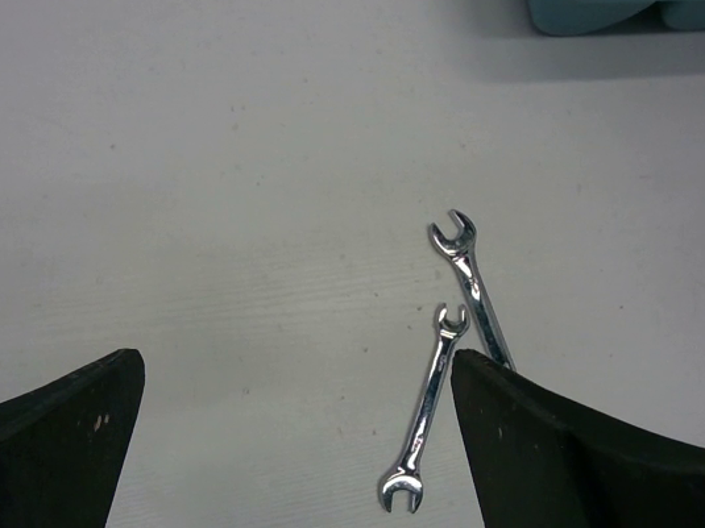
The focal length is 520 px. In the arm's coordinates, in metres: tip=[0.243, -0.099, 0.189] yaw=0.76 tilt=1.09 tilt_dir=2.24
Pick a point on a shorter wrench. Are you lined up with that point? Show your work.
Shorter wrench: at (405, 477)
Spot straight below the gripper: (257, 385)
Gap right in the picture: about 0.099 m
Gap up in the picture: about -0.060 m
Picture right, in the arm's axes = (cos(yaw), sin(yaw)) = (cos(0.76), sin(0.76)) = (0.725, 0.689)
Picture up, in the arm's axes = (-sin(yaw), cos(yaw)) = (-0.689, 0.725)
Move = gap right * picture right + gap up * picture up = 0.099 * (0.725, 0.689) + (-0.060) * (-0.689, 0.725) = (0.113, 0.025) m
Target = tip + move = (0.243, -0.099) + (0.113, 0.025) = (0.356, -0.074) m
Length of the move = sqrt(0.113^2 + 0.025^2) = 0.116 m
Lined up (within 0.02 m)? 0.116 >= 0.02, so no
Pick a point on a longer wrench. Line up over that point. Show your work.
Longer wrench: at (460, 250)
Spot straight below the gripper: (257, 385)
Gap right in the picture: about 0.146 m
Gap up in the picture: about 0.098 m
Picture right, in the arm's axes = (cos(yaw), sin(yaw)) = (cos(0.76), sin(0.76)) = (0.725, 0.689)
Picture up, in the arm's axes = (-sin(yaw), cos(yaw)) = (-0.689, 0.725)
Move = gap right * picture right + gap up * picture up = 0.146 * (0.725, 0.689) + 0.098 * (-0.689, 0.725) = (0.038, 0.172) m
Target = tip + move = (0.243, -0.099) + (0.038, 0.172) = (0.281, 0.073) m
Length of the move = sqrt(0.038^2 + 0.172^2) = 0.176 m
Lined up before the move (within 0.02 m)? 0.176 >= 0.02, so no
